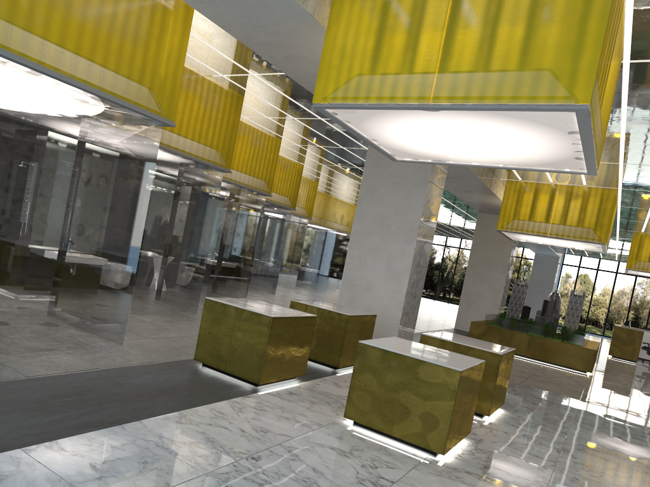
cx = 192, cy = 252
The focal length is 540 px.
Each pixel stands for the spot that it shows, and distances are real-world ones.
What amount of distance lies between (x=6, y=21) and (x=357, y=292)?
33.2 feet

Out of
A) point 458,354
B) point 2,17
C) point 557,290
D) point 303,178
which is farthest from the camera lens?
point 303,178

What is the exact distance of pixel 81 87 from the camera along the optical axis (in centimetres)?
758

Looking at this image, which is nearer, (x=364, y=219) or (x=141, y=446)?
(x=141, y=446)

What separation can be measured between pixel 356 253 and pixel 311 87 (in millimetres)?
4775

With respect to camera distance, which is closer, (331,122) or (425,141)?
(425,141)

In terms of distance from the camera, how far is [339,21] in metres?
7.14

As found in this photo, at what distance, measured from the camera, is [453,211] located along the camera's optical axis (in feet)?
98.8

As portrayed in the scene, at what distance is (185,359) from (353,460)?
3.71 meters

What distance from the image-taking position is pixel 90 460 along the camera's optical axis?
4848 millimetres

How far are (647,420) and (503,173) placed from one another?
8.70 meters

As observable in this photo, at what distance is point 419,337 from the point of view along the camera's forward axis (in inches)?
741

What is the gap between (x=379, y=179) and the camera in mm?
13398

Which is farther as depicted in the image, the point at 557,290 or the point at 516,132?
the point at 557,290

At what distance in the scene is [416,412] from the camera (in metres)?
6.72

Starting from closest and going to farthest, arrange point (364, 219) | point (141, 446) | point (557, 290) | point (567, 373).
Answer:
point (141, 446)
point (364, 219)
point (567, 373)
point (557, 290)

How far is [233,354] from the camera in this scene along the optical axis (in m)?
8.44

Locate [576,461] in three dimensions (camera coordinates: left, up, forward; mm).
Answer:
(-5373, -2956, 7609)

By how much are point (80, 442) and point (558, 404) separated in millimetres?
10977

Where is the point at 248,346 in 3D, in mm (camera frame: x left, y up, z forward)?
(-837, -1450, 8277)

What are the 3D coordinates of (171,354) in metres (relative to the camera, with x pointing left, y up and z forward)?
(0.39, -1.78, 9.41)

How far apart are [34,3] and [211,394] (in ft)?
18.5

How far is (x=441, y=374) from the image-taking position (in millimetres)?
6583
